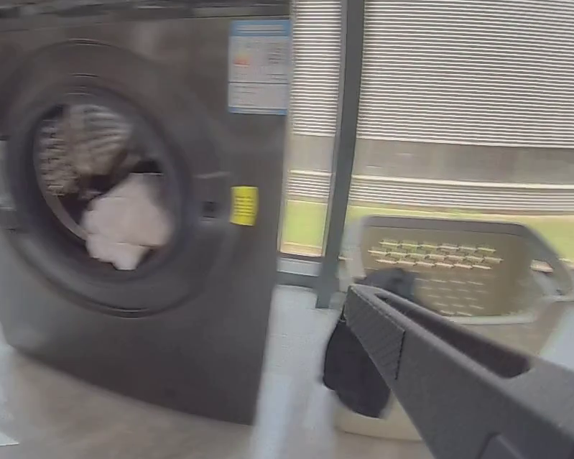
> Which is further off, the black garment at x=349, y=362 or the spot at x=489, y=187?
My answer is the spot at x=489, y=187.
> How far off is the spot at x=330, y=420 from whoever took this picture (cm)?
About 77 centimetres from the camera.
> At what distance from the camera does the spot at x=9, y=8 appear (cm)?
Around 36 centimetres.
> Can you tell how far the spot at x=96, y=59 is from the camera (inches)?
Looks like 16 inches.
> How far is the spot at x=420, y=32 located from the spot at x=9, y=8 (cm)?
Best guess: 83 centimetres.
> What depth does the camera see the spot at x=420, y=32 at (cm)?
About 78 centimetres.
